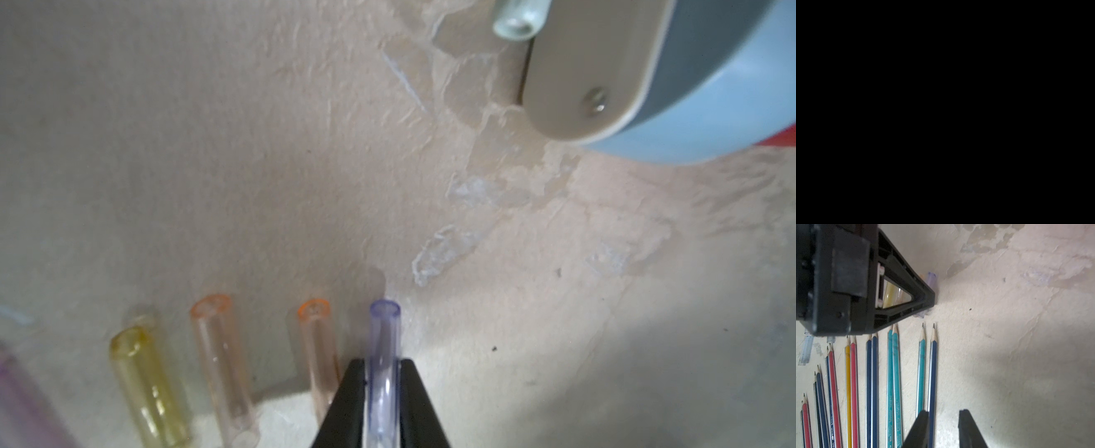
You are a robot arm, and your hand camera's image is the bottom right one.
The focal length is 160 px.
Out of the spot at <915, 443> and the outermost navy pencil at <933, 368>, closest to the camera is the spot at <915, 443>.
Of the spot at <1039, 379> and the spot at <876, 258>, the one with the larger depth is the spot at <1039, 379>.
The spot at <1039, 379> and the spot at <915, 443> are 10.0 cm apart.
